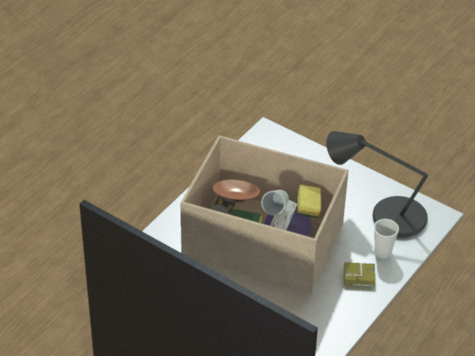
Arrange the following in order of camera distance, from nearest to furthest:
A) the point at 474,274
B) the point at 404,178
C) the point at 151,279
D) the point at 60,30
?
the point at 151,279, the point at 474,274, the point at 404,178, the point at 60,30

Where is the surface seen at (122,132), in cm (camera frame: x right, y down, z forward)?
(-47.2, -18.8, 568.1)

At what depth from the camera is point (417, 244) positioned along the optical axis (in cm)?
405.0

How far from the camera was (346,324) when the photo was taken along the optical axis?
383.0 cm

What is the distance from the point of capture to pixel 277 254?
12.621 feet

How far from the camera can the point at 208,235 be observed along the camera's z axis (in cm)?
389.7

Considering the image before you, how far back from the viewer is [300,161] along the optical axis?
3990 mm

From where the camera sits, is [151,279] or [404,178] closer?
[151,279]

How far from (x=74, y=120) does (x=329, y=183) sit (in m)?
1.980

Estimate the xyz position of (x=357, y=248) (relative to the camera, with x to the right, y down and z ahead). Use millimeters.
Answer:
(351, 205, 4036)

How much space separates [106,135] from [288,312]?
236.5 cm

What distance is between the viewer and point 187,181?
5.482 metres

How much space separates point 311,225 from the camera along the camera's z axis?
159.42 inches

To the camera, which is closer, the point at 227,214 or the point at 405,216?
the point at 227,214

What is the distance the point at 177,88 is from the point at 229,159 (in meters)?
1.836

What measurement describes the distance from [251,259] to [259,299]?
1.383ft

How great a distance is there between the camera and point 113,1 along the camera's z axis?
248.52 inches
